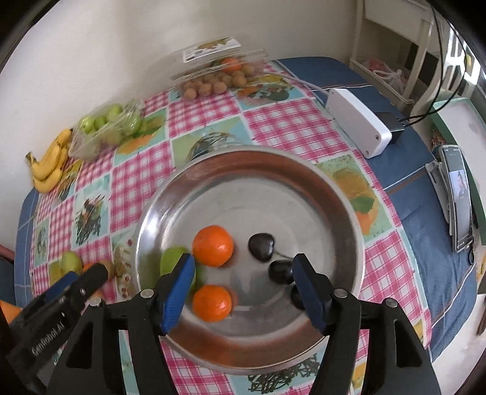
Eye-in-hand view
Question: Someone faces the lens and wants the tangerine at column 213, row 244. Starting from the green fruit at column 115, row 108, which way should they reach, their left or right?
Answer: left

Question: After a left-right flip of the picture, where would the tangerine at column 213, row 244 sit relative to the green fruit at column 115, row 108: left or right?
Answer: left

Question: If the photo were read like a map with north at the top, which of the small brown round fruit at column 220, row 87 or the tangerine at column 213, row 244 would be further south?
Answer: the tangerine

